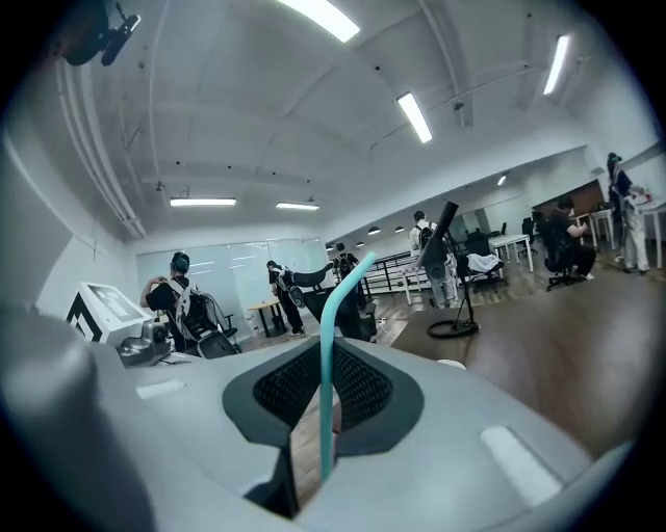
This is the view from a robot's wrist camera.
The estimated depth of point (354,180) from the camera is 442 cm.
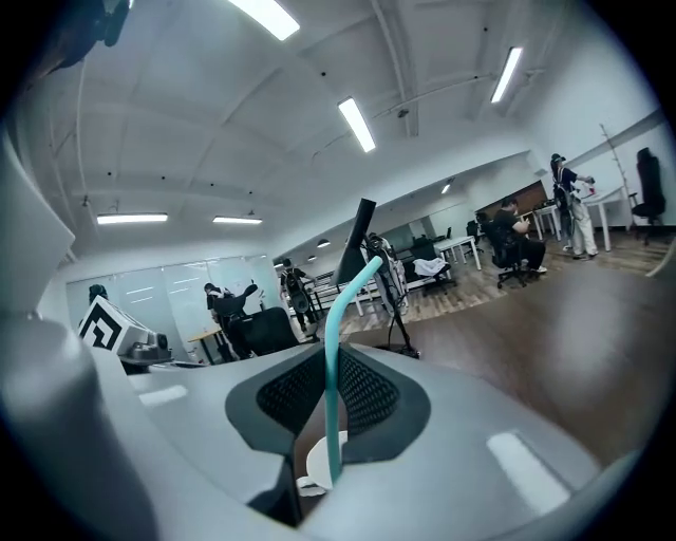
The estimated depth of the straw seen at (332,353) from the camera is 10 cm.
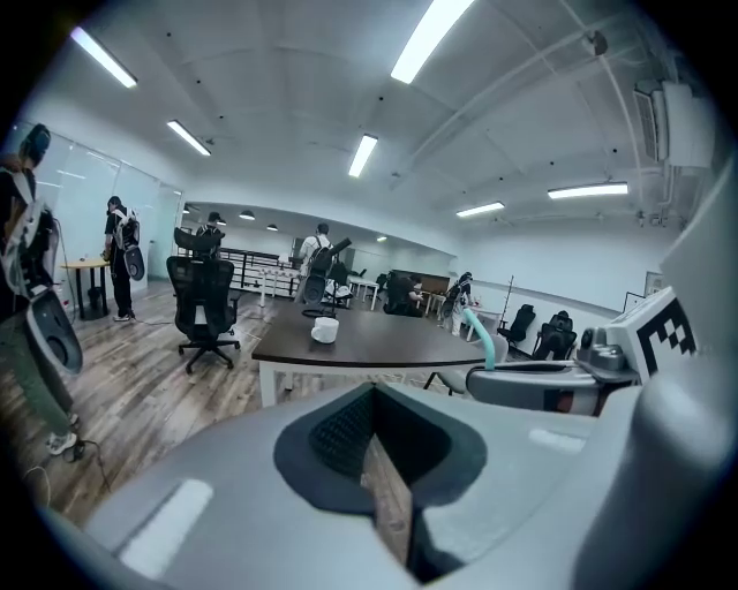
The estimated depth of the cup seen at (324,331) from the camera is 68 cm.
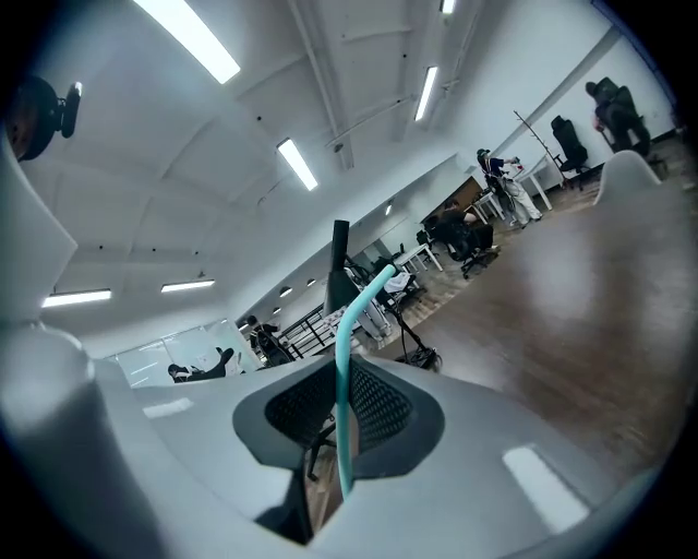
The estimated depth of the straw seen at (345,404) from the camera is 9 cm.
